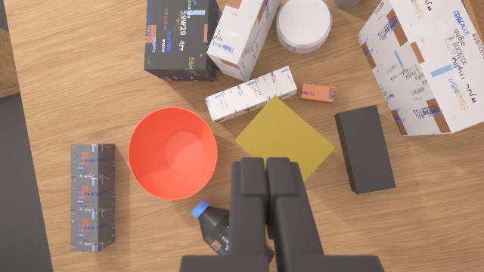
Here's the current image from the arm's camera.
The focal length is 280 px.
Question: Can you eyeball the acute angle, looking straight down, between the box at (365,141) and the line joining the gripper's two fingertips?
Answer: about 78 deg

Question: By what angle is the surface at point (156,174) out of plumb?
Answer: about 39 deg

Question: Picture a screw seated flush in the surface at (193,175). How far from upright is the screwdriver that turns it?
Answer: about 43 deg

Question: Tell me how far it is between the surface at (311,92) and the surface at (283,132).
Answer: about 7.6 inches

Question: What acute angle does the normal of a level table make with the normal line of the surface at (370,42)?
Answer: about 90 deg

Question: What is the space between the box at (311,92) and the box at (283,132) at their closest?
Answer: about 1.6 inches

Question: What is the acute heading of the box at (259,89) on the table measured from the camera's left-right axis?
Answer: about 20 deg

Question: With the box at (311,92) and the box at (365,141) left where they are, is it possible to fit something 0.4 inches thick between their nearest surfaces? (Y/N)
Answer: Y

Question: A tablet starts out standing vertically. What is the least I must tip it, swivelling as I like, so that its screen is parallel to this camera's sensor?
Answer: about 82 deg

